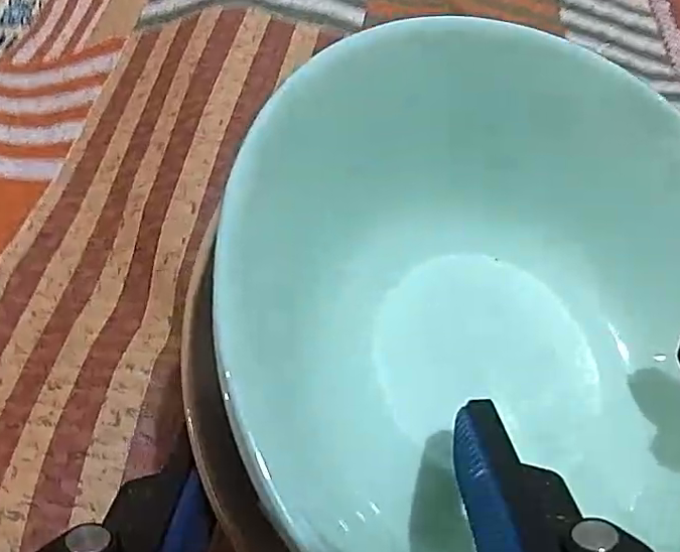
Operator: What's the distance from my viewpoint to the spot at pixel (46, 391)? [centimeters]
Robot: 17.2 cm
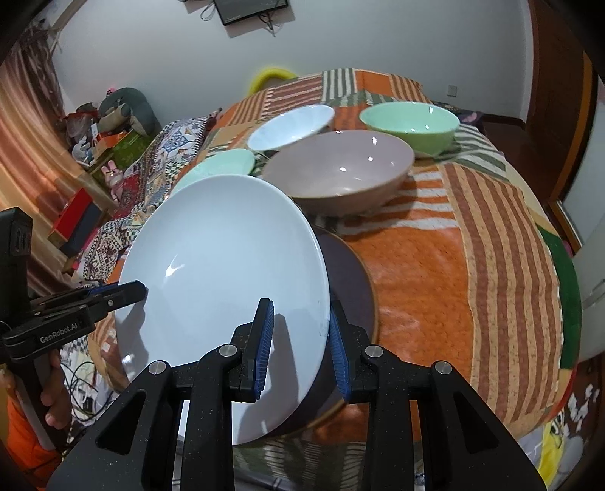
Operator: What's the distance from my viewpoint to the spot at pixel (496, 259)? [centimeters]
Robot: 15.1 cm
